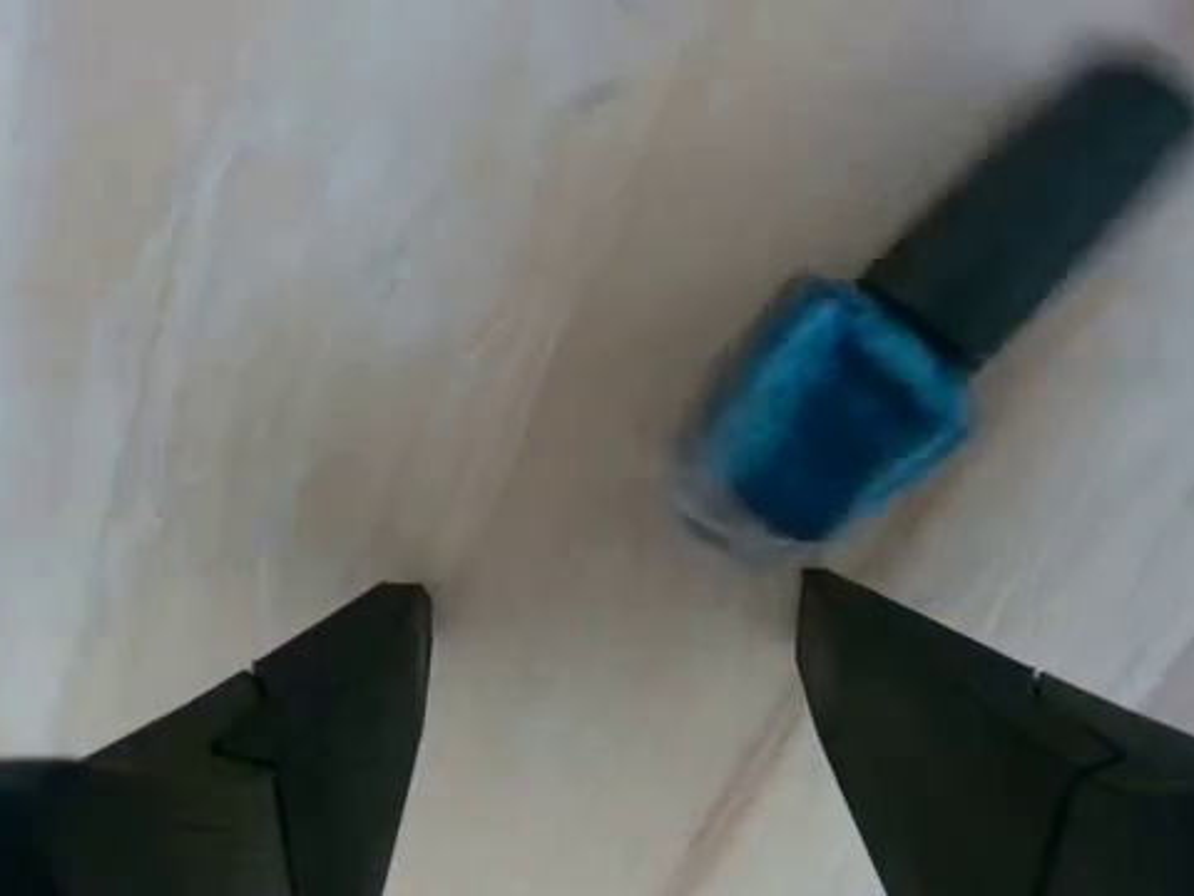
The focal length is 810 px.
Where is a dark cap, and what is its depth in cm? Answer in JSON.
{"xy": [1028, 210], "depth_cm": 8.7}
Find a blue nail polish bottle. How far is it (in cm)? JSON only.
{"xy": [829, 444], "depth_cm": 9.1}
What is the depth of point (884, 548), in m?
0.100
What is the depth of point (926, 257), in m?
0.089
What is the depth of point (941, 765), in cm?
7.4
